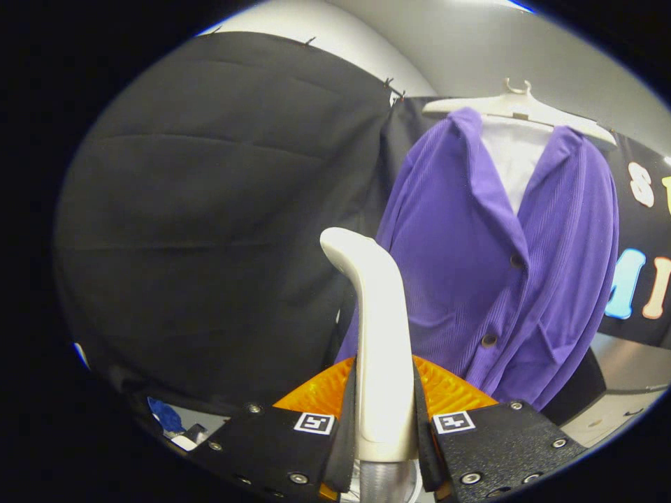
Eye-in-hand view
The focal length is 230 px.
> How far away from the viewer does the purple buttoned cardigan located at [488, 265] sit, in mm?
237 mm.
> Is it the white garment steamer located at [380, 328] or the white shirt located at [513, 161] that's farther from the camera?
The white shirt.
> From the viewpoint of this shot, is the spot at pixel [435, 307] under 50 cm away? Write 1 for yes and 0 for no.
1
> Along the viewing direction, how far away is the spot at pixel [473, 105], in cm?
27.7 cm.
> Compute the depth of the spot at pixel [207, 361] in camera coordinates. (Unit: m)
0.684 m.
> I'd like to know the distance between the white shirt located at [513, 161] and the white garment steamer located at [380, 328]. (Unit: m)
0.321 m.
